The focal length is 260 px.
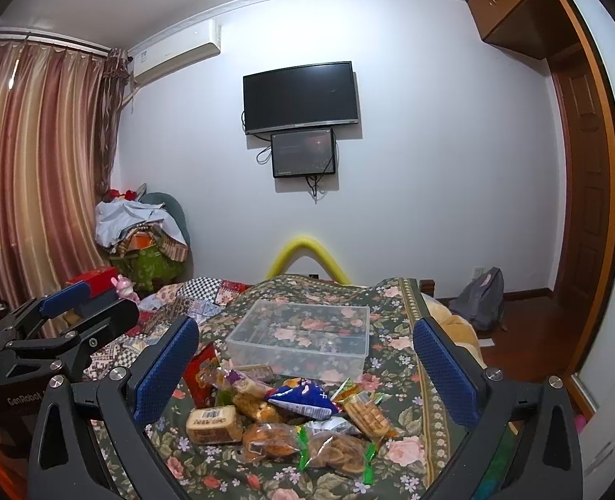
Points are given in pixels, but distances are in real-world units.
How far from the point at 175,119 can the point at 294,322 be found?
73.79 inches

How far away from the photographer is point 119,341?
2.407ft

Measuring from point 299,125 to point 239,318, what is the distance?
1245mm

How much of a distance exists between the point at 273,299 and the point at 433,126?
1.45 m

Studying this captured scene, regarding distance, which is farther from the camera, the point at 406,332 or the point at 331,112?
the point at 331,112

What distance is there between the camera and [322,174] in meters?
1.58

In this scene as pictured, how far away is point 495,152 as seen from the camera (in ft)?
4.33

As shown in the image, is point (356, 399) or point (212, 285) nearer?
point (356, 399)

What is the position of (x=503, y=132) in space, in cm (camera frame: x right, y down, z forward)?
(138.2, -82.4, 126.2)

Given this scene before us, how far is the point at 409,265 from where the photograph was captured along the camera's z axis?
5.397 feet

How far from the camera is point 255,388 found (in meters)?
0.31

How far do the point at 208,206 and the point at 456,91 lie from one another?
194.6cm

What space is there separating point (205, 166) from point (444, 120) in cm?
168.8

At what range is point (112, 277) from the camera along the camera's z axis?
1000 mm

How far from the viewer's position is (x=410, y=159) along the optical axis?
1.46 m

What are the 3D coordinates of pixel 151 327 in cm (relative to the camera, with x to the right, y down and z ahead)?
(-65.1, 32.6, 89.4)

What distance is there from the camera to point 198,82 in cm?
151.3

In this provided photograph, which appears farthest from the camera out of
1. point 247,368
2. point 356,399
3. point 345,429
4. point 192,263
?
point 192,263

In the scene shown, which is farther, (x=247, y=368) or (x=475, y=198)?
(x=475, y=198)

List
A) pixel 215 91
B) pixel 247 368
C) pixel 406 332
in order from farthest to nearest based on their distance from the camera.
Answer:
1. pixel 215 91
2. pixel 406 332
3. pixel 247 368

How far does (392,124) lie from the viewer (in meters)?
1.41

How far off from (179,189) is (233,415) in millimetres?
1852

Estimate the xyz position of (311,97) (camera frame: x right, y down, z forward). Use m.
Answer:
(0.029, -0.942, 1.379)
